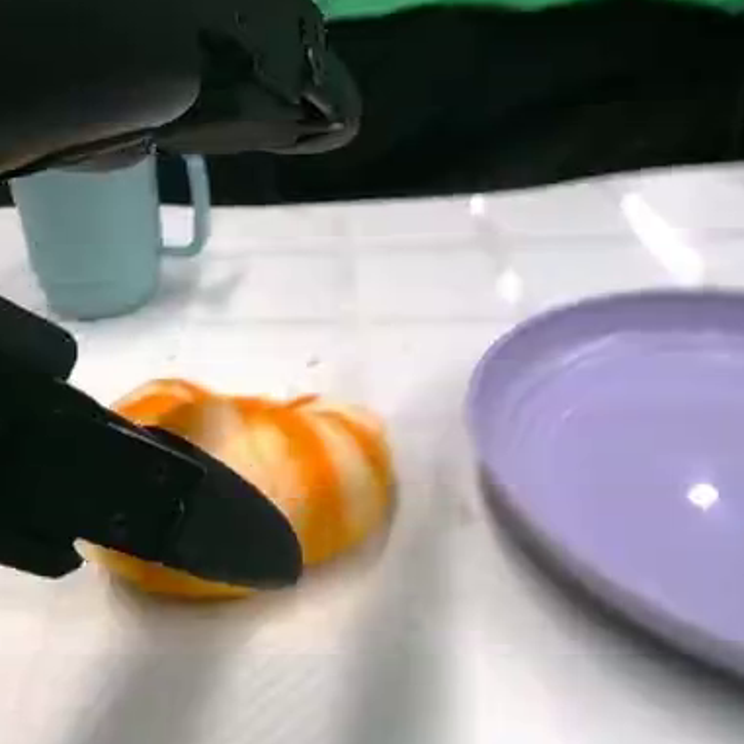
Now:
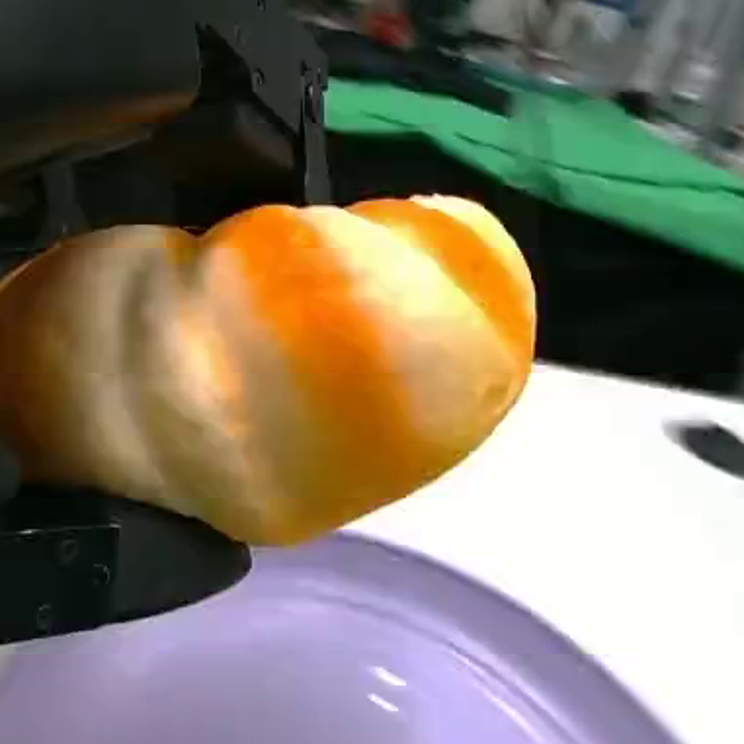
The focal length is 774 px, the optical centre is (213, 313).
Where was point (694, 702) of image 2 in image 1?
out of view
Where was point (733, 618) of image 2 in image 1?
out of view
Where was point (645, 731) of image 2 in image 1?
out of view
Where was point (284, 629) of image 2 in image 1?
[654, 373]
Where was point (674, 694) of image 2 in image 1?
out of view
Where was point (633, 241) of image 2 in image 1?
out of view
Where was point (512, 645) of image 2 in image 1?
out of view
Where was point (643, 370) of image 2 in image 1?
out of view
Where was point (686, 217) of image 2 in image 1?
out of view
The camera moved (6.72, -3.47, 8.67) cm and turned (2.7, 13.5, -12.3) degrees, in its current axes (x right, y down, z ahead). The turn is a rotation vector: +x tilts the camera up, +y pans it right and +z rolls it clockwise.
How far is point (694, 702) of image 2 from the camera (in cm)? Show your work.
Match in image 1: out of view, so can't triangulate
Estimated depth ≈ 27.0 cm
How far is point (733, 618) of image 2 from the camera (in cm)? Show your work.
Match in image 1: out of view, so can't triangulate
Estimated depth ≈ 31.7 cm
